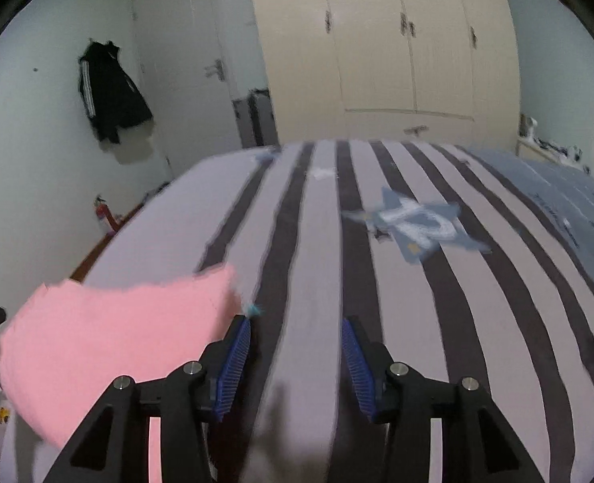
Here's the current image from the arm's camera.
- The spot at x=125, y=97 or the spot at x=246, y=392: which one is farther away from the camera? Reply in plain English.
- Out of the spot at x=125, y=97 and the spot at x=246, y=392, the one further from the camera is the spot at x=125, y=97.
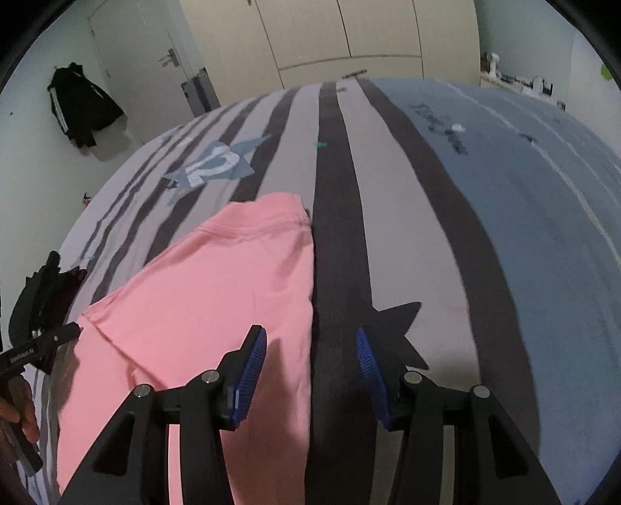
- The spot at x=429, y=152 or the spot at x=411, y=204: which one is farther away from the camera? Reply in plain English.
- Out of the spot at x=429, y=152 and the spot at x=411, y=204, the one further from the camera is the spot at x=429, y=152.
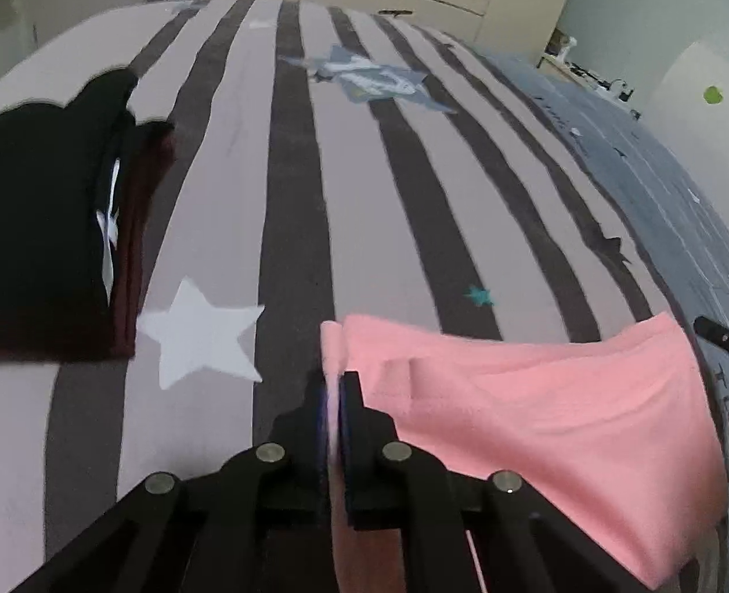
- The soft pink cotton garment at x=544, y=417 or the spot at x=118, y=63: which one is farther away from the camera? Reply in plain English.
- Out of the soft pink cotton garment at x=544, y=417 and the spot at x=118, y=63, the one further from the camera is the spot at x=118, y=63.
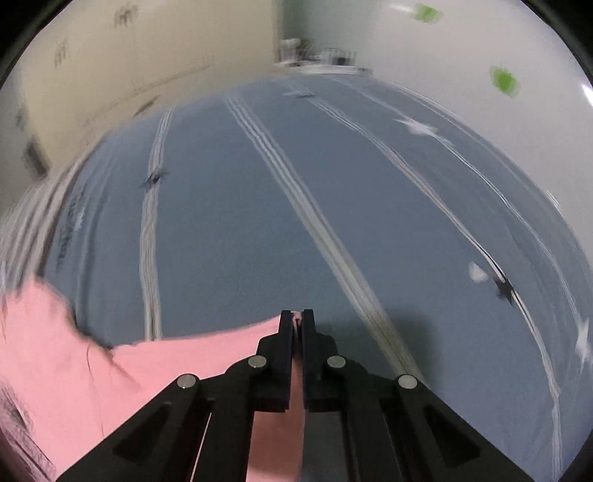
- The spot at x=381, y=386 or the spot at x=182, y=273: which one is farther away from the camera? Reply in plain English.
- Out of the spot at x=381, y=386 and the spot at x=182, y=273, the one further from the camera is the spot at x=182, y=273.
